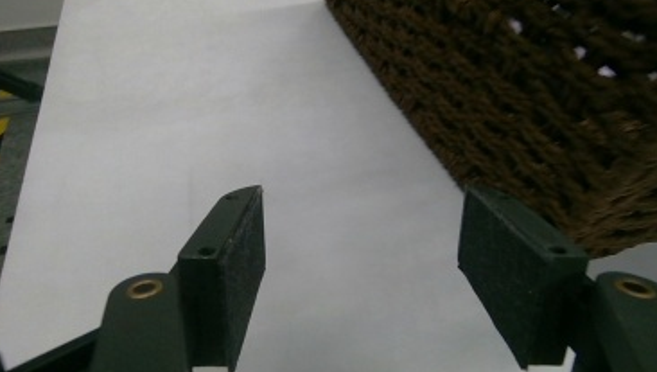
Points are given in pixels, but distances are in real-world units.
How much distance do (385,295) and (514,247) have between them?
8.0 cm

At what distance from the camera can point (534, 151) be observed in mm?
145

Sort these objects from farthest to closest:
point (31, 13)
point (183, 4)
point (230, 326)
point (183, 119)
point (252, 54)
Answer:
point (31, 13), point (183, 4), point (252, 54), point (183, 119), point (230, 326)

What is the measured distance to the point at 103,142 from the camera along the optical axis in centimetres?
19.5

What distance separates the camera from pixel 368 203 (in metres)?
0.180

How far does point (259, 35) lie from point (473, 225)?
0.224m

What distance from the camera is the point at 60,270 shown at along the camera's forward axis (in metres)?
0.149

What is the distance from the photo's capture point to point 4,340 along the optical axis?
131 mm

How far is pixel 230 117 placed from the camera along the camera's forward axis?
0.212 metres

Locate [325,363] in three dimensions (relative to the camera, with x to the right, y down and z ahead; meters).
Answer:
(-0.001, 0.062, 0.133)

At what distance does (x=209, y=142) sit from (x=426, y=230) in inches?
4.56

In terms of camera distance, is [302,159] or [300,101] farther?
[300,101]

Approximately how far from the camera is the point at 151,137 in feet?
0.654

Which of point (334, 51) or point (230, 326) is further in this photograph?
point (334, 51)

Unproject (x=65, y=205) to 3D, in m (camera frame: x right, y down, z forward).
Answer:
(-0.117, 0.009, 0.169)

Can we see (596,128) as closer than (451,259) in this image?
Yes

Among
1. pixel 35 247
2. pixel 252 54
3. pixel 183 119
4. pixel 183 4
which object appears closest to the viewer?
pixel 35 247

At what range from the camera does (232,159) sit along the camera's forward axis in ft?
0.633

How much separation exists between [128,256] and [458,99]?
15.7 cm

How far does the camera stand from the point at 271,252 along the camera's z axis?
0.161m

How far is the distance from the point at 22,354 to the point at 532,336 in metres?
0.152

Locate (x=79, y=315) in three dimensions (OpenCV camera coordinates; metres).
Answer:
(-0.091, 0.047, 0.139)

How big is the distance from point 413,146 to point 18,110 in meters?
1.303
